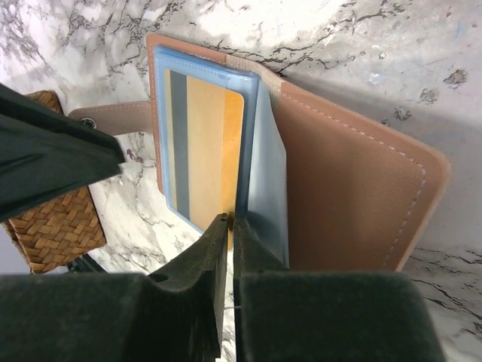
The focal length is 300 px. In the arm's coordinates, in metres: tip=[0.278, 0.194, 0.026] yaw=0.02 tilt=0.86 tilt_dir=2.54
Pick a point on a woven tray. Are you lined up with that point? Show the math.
Woven tray: pixel (61, 229)
Going straight down, the gripper lands at: (249, 212)
Offset right in the picture ≈ -0.248 m
Offset up in the picture ≈ -0.097 m
Picture right, in the arm's axes = (cos(yaw), sin(yaw)) = (cos(0.02), sin(0.02)) = (1.000, 0.020)
Picture up, in the arm's axes = (-sin(yaw), cos(yaw)) = (-0.020, 1.000)
Move = offset right × picture right + offset up × picture up = -0.248 × (1.000, 0.020) + (-0.097) × (-0.020, 1.000) = (-0.246, -0.102) m
Target = tip + move = (0.278, 0.194) + (-0.246, -0.102) = (0.032, 0.092) m
Distance to move = √((-0.246)² + (-0.102)²) = 0.266 m
Lined up (within 0.02 m)? 0.266 ≥ 0.02, so no
